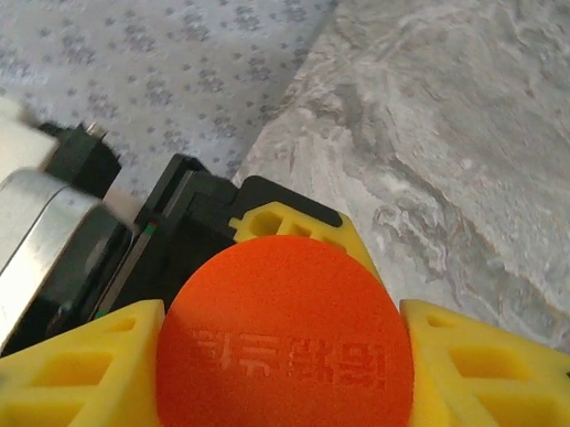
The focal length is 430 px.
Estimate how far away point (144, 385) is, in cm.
7.3
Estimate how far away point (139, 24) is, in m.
0.63
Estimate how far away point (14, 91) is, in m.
0.59
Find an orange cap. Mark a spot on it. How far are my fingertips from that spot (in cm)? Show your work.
Where the fingertips would meet: at (280, 325), depth ≈ 9.3 cm
Orange cap: at (282, 335), depth ≈ 7.9 cm
Forward = object depth - fingertip depth = 7.9 - 9.3 = -1.4 cm
Right of the fingertips ≈ 0.0 cm
Down from the fingertips ≈ -0.3 cm
Distance = √(forward² + right² + down²) = √((-1.4)² + 0.0² + (-0.3)²) = 1.4 cm
